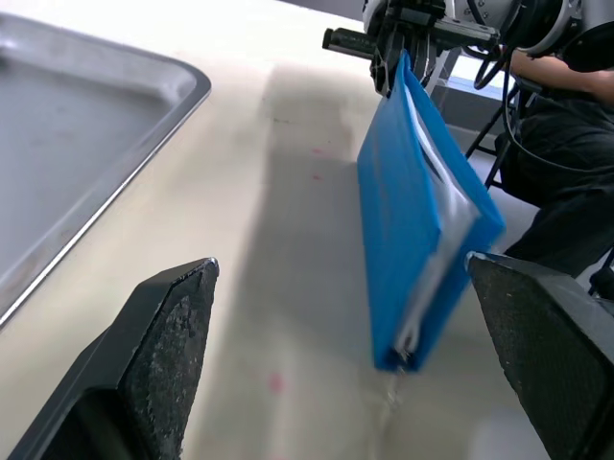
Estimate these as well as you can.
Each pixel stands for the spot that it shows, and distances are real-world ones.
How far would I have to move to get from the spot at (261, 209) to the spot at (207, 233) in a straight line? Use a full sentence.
Going straight from the spot at (261, 209) to the spot at (207, 233) covers 4.0 cm.
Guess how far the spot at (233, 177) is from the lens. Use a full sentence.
The z-distance from the camera to the spot at (233, 177) is 24.9 cm.
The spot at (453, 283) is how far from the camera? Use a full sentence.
The spot at (453, 283) has a depth from the camera of 13.3 cm.
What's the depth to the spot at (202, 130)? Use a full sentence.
Looking through the camera, the spot at (202, 130) is about 29.0 cm away.
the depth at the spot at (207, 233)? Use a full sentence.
The distance between the lens and the spot at (207, 233) is 20.4 cm.
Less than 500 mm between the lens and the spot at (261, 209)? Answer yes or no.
Yes
